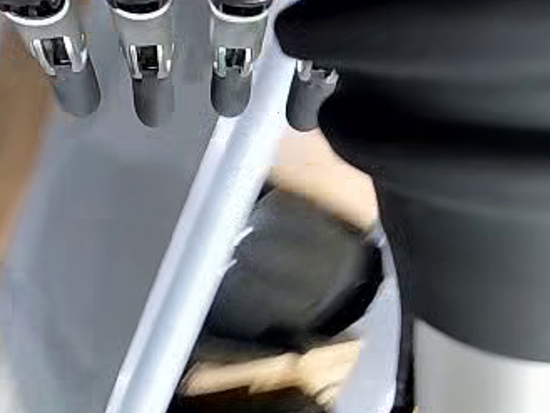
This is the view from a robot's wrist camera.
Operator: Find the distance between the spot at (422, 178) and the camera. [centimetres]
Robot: 6.4 centimetres.
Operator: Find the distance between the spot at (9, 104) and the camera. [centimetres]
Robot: 47.9 centimetres.
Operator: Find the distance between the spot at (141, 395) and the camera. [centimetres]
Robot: 27.5 centimetres.
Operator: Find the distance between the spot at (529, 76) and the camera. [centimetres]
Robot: 5.6 centimetres.
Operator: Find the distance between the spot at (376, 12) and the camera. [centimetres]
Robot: 6.1 centimetres.
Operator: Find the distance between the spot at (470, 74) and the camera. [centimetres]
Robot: 5.8 centimetres.
